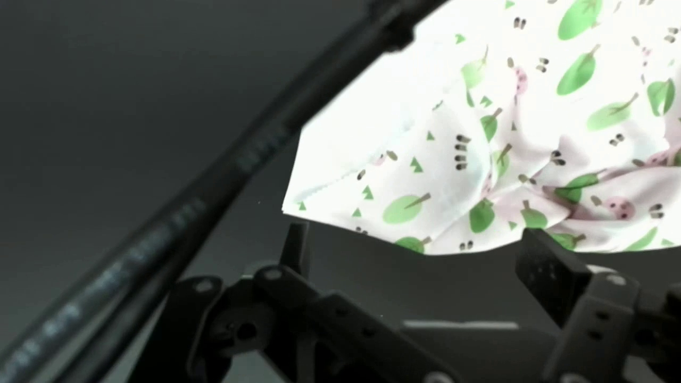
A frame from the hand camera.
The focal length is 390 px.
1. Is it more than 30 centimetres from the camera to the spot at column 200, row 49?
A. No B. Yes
A
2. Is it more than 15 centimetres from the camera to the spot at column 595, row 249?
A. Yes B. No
A
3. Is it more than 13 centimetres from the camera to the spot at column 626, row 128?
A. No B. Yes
B
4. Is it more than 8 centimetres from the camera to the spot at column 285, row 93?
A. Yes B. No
A
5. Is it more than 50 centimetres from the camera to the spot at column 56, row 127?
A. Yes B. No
B
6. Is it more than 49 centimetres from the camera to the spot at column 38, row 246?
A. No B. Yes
A
